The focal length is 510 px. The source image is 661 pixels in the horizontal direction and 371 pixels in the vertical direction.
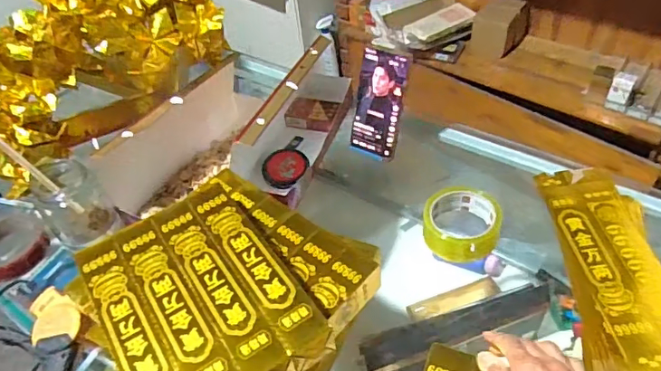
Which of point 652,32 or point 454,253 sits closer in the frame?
point 454,253

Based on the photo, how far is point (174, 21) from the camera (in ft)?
2.082

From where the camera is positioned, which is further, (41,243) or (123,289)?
(41,243)

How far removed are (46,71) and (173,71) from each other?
0.189m

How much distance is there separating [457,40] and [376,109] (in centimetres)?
100.3

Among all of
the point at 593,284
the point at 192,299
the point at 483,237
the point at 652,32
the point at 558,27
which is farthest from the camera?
the point at 558,27

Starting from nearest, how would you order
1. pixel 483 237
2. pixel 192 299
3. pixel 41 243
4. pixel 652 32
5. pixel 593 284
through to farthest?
pixel 192 299, pixel 593 284, pixel 483 237, pixel 41 243, pixel 652 32

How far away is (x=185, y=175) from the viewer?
0.746 metres

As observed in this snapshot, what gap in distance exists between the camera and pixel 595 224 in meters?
0.580

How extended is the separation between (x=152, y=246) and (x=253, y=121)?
209mm

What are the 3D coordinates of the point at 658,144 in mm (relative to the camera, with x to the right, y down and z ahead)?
(863, -108, 1354)

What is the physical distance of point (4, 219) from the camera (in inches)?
27.40

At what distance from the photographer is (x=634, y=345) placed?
1.567ft

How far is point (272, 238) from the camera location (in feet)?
1.875

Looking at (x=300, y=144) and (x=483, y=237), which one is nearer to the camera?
(x=483, y=237)

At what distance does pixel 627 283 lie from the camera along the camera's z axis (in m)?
0.525

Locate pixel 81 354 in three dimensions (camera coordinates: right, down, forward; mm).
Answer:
(-277, 188, 574)

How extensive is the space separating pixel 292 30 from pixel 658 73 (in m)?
1.118

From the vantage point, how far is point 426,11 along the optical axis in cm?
168.9

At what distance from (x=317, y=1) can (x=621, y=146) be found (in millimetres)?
1059

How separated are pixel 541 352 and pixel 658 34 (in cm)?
125.2

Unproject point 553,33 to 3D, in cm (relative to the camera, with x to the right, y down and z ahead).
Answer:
(71.4, -48.8, 164.7)

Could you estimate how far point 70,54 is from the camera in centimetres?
66.6
